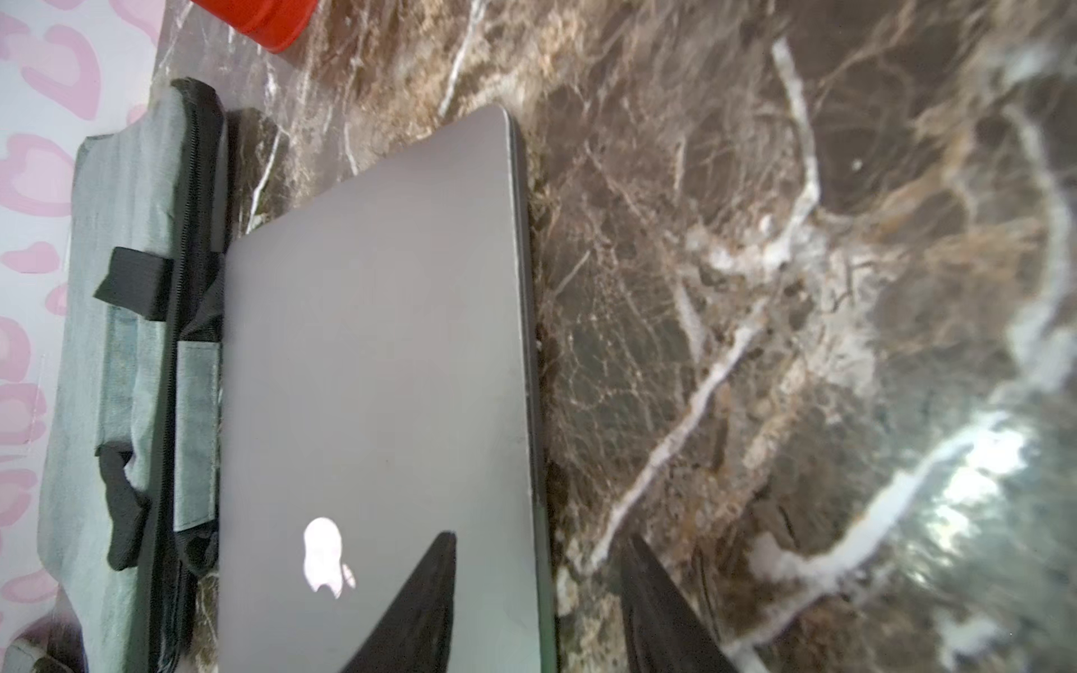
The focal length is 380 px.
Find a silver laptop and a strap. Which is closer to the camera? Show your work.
Silver laptop: pixel (379, 424), depth ~ 15.2 cm
Strap: pixel (136, 286), depth ~ 23.0 cm
Comparison: 15.2 < 23.0
Answer: silver laptop
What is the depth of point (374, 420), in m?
0.154
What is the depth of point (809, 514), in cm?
8.9
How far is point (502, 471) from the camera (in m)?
0.121
